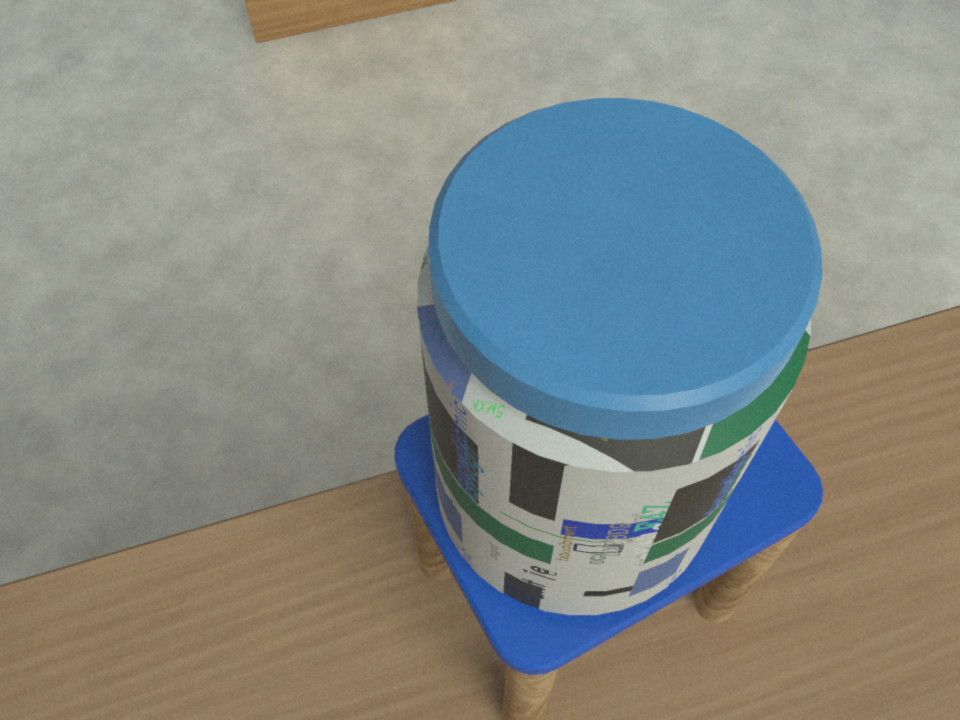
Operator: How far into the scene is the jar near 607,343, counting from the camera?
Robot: That's 6.5 inches.
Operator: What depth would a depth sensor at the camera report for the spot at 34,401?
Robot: It's 44.0 inches away.
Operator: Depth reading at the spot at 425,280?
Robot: 7.7 inches or so.
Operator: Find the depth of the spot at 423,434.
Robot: 11.5 inches.
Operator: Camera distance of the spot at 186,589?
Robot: I'd say 15.1 inches.
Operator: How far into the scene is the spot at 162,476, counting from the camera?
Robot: Maybe 42.1 inches.
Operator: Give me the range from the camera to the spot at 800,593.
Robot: 15.0 inches.
